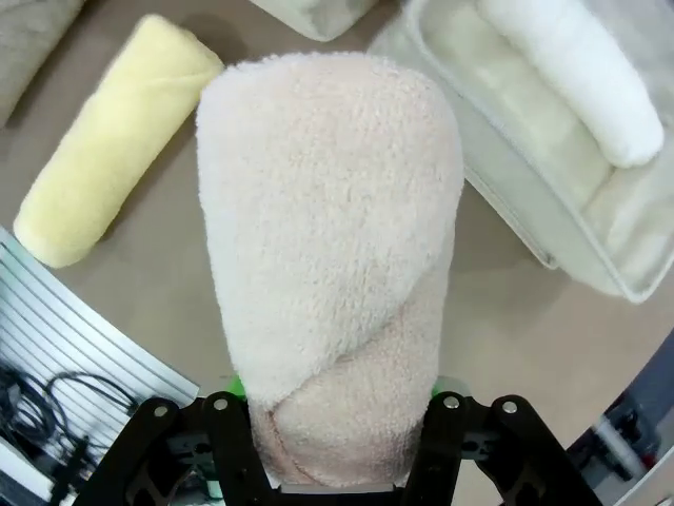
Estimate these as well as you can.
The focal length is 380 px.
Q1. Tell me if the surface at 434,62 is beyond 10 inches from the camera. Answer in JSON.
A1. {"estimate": false}

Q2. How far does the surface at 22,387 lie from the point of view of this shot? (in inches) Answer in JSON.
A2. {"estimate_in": 20}

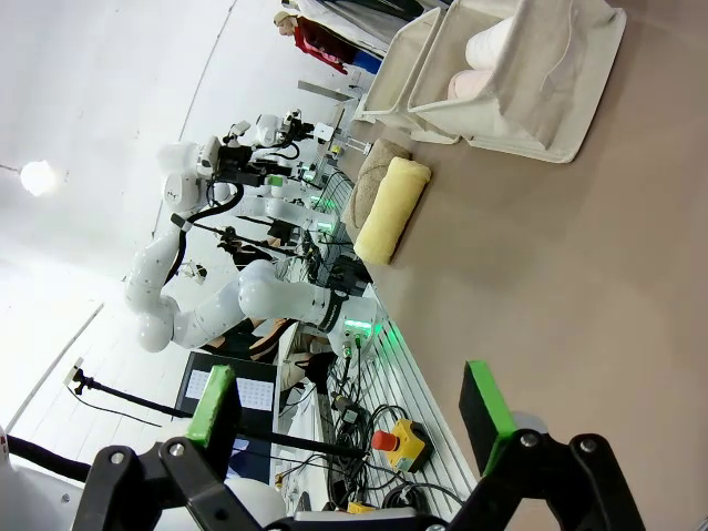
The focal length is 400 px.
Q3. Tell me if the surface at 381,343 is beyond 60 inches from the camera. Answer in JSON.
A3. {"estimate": false}

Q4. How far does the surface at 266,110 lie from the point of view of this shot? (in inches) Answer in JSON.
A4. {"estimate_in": 173}

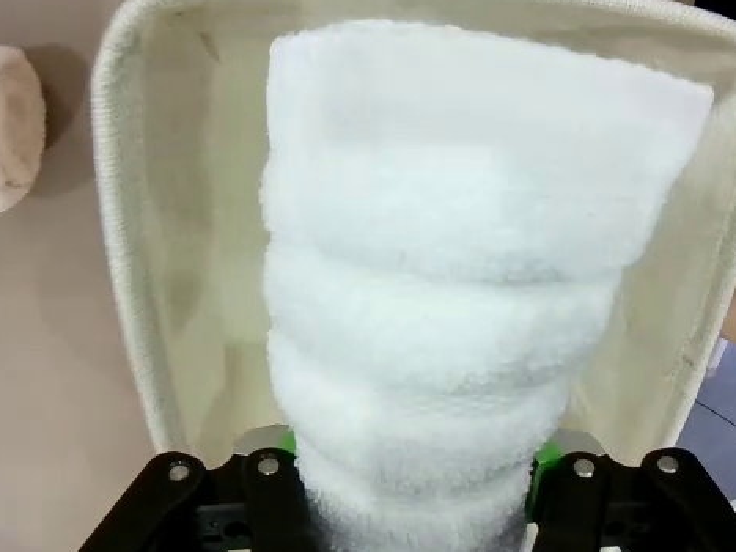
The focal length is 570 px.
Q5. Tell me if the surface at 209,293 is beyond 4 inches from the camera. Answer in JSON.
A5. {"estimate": true}

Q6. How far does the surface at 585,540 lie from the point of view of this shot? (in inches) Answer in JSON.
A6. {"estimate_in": 3}

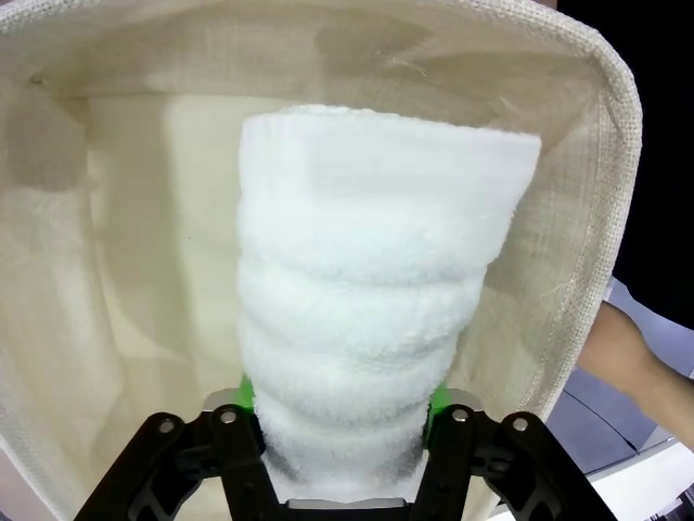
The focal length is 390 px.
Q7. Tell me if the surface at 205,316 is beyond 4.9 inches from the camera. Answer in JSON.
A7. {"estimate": true}

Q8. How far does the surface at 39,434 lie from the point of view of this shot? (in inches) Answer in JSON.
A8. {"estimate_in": 5}

